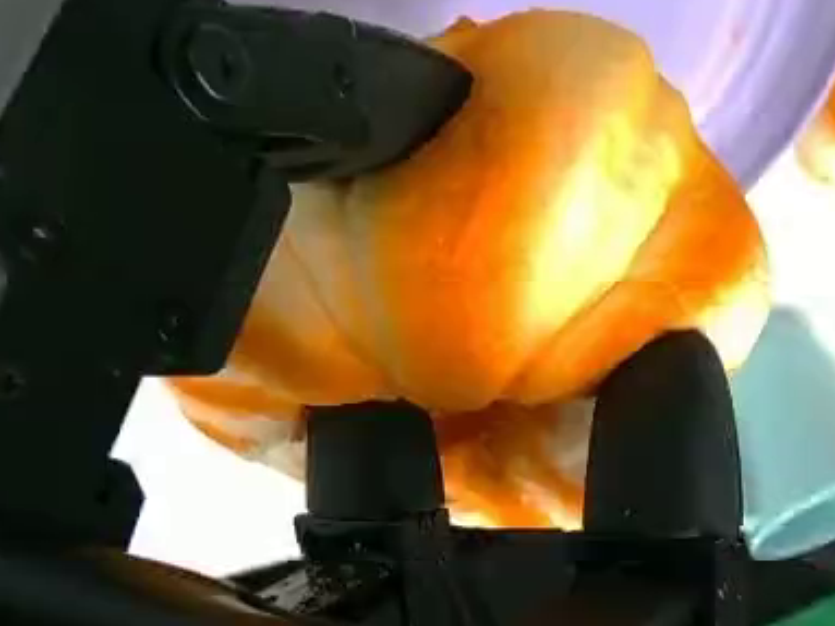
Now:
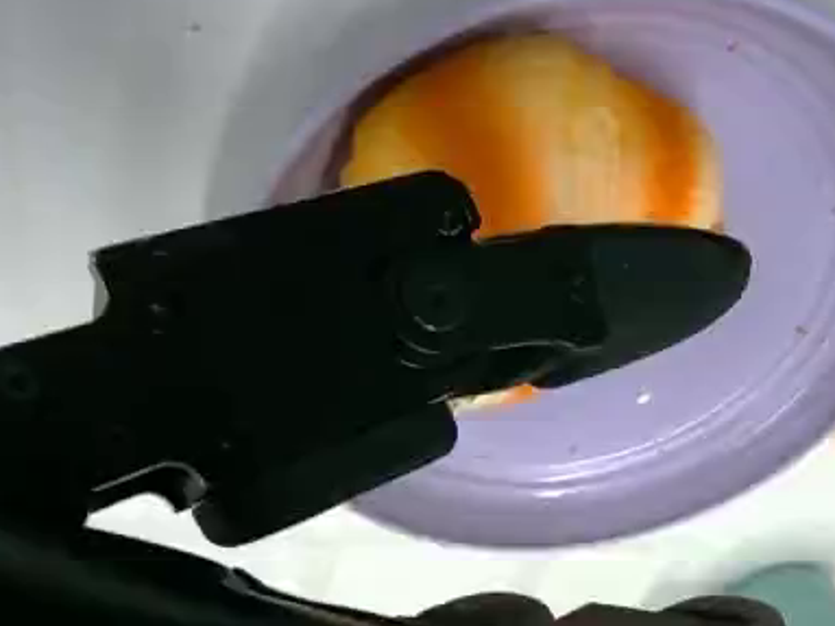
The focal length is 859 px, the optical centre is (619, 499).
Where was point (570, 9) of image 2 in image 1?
out of view
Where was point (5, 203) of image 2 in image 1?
out of view
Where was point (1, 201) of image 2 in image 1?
out of view
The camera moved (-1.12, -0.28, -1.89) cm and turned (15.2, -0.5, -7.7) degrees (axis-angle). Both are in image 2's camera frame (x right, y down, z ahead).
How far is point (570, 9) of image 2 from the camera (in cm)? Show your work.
Same point in image 1: out of view, so can't triangulate
Depth ≈ 17.1 cm
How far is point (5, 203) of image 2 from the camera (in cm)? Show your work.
Same point in image 1: out of view, so can't triangulate
Depth ≈ 19.3 cm
